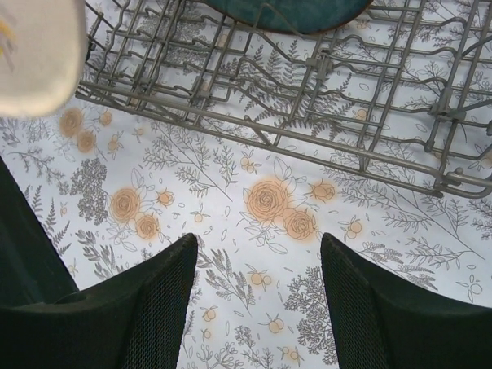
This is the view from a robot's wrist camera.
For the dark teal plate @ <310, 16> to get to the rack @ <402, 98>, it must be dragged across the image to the right.
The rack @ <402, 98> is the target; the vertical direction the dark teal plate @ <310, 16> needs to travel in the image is down.
